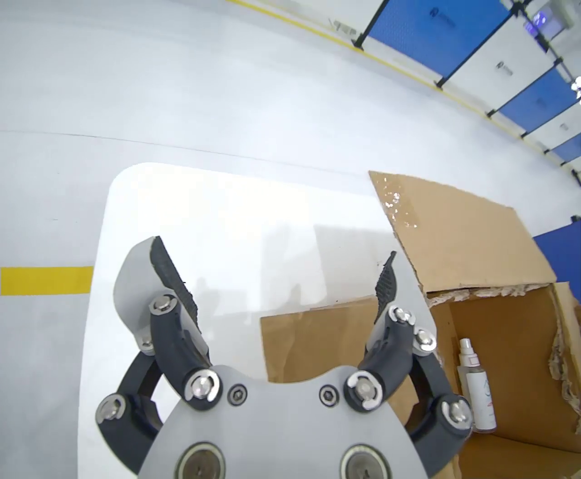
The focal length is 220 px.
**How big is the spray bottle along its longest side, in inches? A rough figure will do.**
About 6in

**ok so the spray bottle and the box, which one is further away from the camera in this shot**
The spray bottle

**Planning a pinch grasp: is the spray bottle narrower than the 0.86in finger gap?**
Nope

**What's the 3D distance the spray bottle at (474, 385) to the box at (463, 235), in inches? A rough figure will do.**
About 11in

